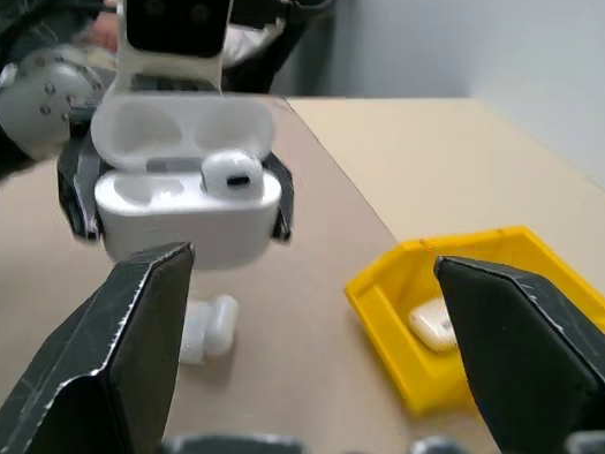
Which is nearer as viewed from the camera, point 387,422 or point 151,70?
point 151,70

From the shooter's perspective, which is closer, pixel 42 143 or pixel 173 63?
pixel 173 63

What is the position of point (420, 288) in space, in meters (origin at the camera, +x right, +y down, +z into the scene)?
(0.095, 0.050, 0.373)

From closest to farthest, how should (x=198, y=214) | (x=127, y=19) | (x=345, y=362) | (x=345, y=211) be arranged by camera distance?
(x=198, y=214) → (x=127, y=19) → (x=345, y=362) → (x=345, y=211)

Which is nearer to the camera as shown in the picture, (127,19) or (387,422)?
(127,19)

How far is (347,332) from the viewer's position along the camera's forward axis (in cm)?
37.5

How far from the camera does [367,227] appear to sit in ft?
1.632

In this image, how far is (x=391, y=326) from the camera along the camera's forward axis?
0.332 metres

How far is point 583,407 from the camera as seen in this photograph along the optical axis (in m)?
0.061

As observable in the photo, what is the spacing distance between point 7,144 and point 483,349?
0.952 ft

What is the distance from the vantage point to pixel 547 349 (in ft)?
0.218

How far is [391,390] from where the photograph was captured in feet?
1.118

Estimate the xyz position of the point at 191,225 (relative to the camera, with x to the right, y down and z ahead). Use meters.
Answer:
(-0.033, 0.000, 0.135)

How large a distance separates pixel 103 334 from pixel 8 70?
259 mm

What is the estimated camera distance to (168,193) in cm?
13.6

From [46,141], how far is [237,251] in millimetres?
191

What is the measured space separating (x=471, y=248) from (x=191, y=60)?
0.272 m

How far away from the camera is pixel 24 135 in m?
0.265

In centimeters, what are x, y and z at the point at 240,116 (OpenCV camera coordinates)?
(-2.2, -3.8, 15.8)

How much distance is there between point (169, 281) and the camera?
8.1 cm

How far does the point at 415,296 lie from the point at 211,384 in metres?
0.175

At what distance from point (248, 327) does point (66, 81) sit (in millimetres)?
211

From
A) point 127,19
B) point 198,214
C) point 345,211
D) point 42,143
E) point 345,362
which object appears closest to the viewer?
point 198,214
